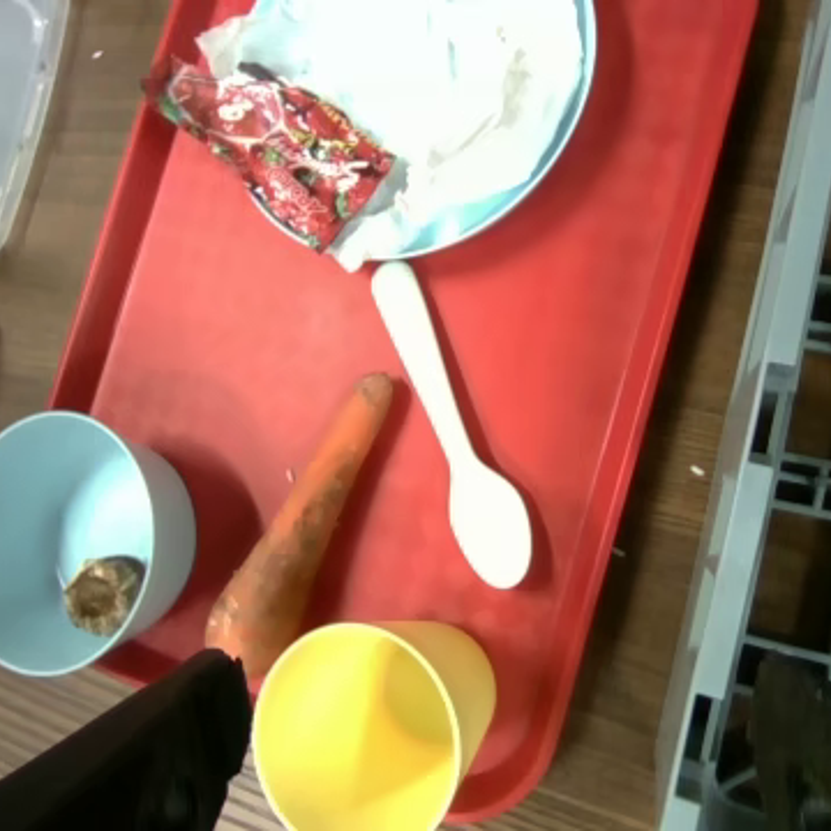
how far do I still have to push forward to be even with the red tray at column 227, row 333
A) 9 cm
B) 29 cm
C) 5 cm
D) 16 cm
B
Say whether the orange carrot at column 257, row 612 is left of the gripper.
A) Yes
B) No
A
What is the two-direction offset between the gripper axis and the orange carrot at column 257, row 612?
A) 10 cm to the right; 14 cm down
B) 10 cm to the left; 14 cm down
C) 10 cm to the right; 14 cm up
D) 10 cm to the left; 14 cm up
B
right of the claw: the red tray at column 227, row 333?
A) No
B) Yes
A
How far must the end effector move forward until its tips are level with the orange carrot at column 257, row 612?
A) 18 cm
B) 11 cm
A
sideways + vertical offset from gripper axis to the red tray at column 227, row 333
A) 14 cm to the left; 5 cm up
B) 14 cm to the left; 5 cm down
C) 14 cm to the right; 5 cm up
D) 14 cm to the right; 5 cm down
B
